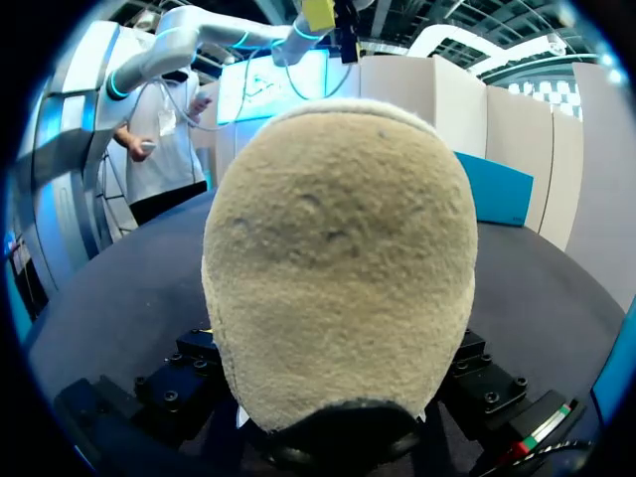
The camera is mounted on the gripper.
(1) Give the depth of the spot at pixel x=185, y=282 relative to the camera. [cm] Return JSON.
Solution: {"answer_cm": 17.2}
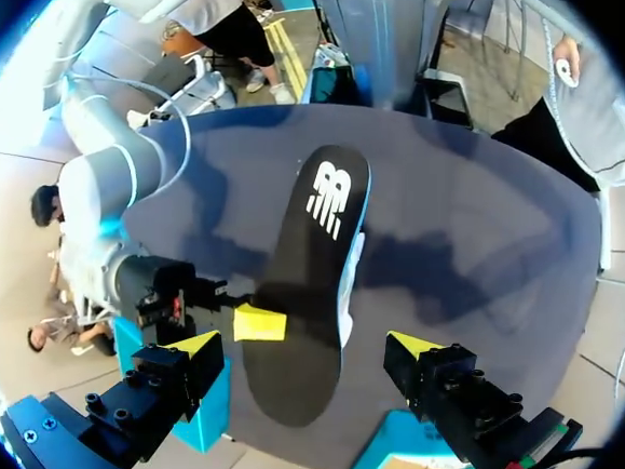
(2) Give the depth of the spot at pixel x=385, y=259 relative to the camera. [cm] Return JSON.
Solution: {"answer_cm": 41.6}
